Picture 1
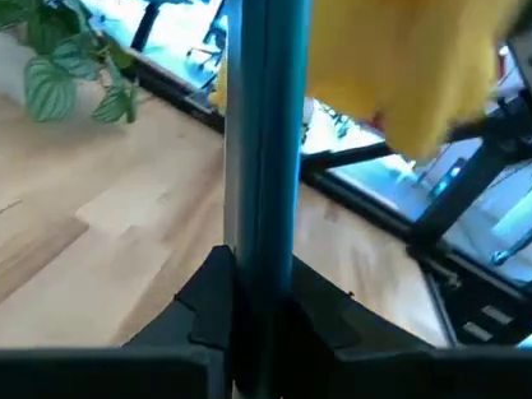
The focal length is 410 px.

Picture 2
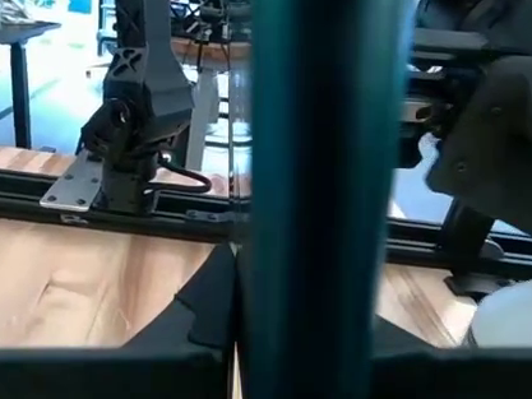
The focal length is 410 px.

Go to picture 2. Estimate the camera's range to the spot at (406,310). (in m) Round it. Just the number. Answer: 0.40
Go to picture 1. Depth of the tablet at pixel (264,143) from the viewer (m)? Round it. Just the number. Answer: 0.07
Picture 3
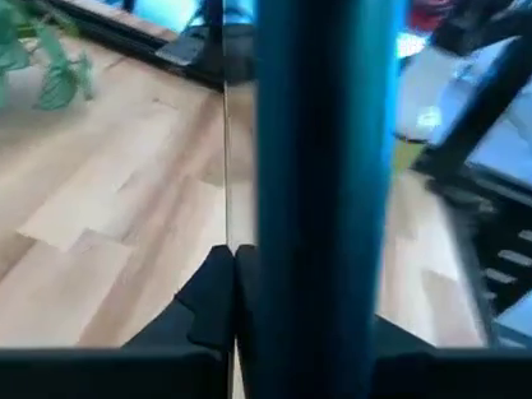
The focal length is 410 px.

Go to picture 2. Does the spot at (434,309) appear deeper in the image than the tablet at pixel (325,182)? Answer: Yep.
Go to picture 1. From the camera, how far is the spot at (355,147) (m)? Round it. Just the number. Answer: 0.67
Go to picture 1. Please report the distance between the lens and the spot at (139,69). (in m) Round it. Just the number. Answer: 0.70
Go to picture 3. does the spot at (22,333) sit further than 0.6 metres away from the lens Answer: Nope.
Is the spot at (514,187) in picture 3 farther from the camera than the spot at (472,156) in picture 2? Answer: Yep.
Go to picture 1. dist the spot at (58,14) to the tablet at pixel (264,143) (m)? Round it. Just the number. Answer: 0.42
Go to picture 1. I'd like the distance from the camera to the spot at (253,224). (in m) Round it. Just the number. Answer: 0.08
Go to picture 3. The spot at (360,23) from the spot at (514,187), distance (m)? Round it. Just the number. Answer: 0.70
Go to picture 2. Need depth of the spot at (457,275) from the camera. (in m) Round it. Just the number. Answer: 0.46
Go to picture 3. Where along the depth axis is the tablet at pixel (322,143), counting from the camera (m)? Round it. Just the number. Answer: 0.05
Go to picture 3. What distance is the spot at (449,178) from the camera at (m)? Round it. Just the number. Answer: 0.64
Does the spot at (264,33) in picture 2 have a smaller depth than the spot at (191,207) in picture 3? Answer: Yep.
